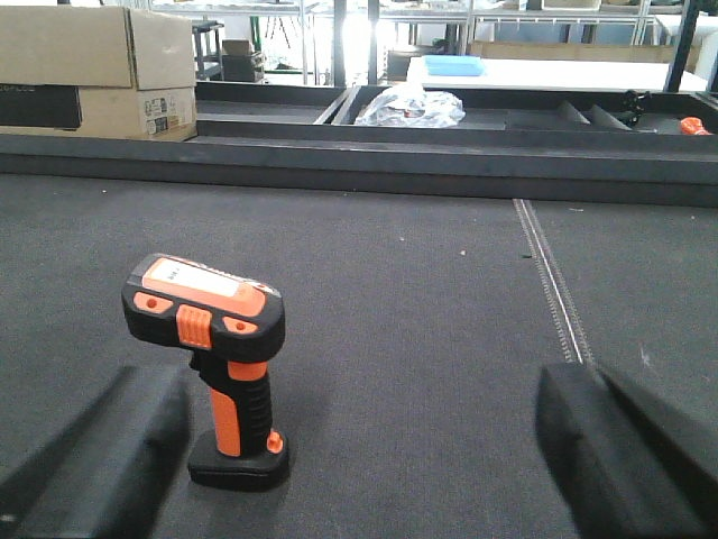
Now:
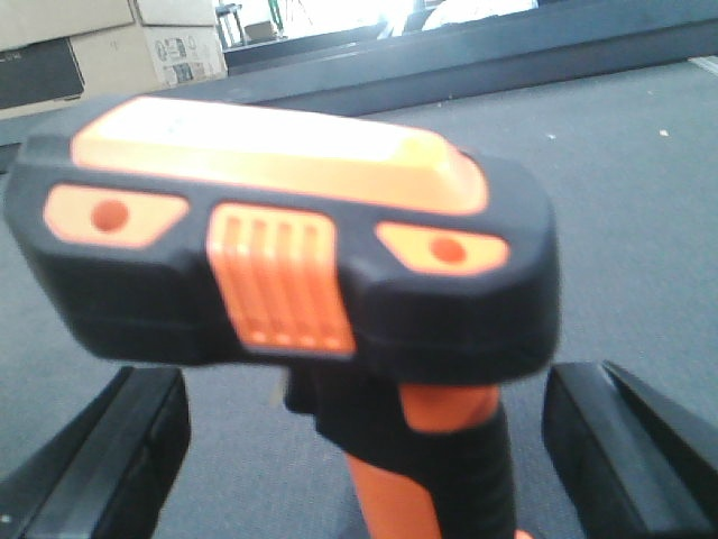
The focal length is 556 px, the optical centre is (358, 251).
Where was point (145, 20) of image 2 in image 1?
[140, 87]
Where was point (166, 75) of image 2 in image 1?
[148, 126]
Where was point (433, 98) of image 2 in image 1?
[342, 188]
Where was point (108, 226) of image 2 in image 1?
[150, 306]
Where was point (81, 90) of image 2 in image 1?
[78, 125]
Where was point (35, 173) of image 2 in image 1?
[131, 286]
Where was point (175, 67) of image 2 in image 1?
[156, 120]
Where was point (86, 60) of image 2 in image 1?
[88, 105]
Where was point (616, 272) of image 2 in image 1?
[389, 335]
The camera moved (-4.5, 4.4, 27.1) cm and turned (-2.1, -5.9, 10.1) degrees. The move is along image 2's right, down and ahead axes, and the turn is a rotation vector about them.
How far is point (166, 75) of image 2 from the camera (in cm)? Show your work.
Match in image 1: (148, 126)
Lens distortion: small
With the camera's turn undone = (148, 126) rotated by (2.1, 5.9, -10.1) degrees = (190, 142)
Disparity in y = 142 − 75 = 67 px
Pixels from centre = 142 − 251 = -109 px
Depth = (focal length × move down − pixels from centre × move ahead) / disparity = (556 × 4.4 − (-109) × 27.1) / 67 = (2446.4 − (-2953.9)) / 67 = 5400.3 / 67 = 80.6 cm
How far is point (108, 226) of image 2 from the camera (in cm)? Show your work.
Match in image 1: (150, 306)
Lens distortion: small
With the camera's turn undone = (150, 306) rotated by (2.1, 5.9, -10.1) degrees = (224, 314)
Disparity in x = 224 − 108 = 116 px
Pixels from centre = 224 − 358 = -134 px
Depth = (focal length × move right − pixels from centre × move ahead) / disparity = (556 × (-4.5) − (-134) × 27.1) / 116 = (-2502 − (-3631.4)) / 116 = 1129.4 / 116 = 9.7 cm
